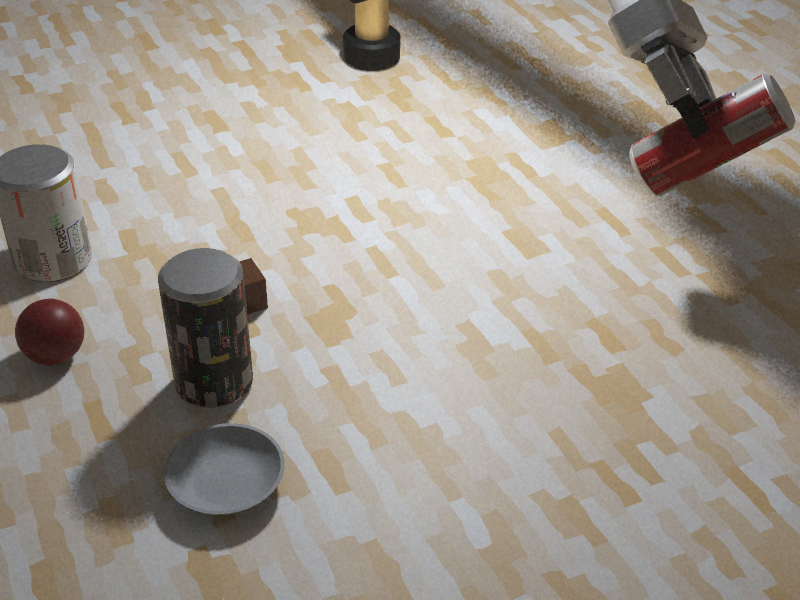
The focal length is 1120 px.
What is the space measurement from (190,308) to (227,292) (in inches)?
1.20

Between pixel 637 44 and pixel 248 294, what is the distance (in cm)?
40.2

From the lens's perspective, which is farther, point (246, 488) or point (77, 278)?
point (77, 278)

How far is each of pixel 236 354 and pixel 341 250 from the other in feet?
0.75

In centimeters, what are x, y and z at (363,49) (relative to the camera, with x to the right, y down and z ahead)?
(-4.4, -30.3, 135.3)

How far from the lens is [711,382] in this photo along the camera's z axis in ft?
3.15

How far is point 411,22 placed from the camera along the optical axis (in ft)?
4.85

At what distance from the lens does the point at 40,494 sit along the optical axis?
0.86 meters

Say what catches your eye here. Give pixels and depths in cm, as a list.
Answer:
- ball (49, 331): 92.9 cm
- can (724, 140): 94.7 cm

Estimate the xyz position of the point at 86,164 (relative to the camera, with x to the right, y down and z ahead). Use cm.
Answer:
(-33.7, -14.6, 120.6)

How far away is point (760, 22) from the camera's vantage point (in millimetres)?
1493

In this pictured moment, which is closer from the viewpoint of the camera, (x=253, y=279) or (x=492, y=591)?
(x=492, y=591)

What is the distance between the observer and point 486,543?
0.83 m

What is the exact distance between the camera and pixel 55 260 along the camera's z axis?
3.393ft

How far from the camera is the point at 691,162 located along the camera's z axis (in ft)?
3.16

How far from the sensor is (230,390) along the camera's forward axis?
3.014 ft

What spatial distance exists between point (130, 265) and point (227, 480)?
299 mm

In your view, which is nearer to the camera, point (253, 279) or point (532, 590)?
point (532, 590)
